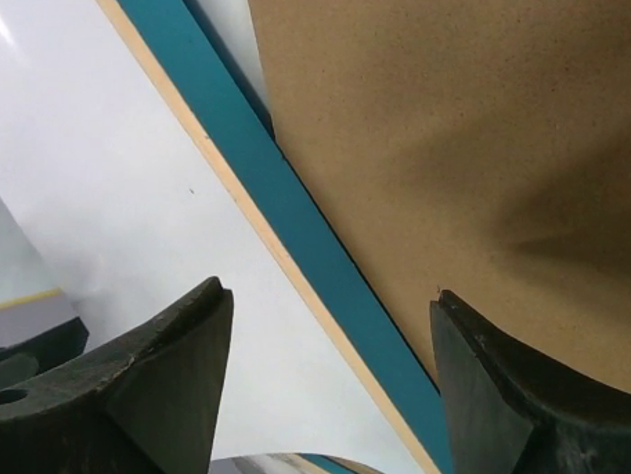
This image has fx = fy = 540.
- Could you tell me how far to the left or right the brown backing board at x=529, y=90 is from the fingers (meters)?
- 0.045 m to the right
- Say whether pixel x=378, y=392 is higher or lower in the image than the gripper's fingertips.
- lower
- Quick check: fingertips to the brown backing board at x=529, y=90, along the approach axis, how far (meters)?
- 0.017 m
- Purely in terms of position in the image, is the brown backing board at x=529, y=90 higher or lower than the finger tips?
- higher
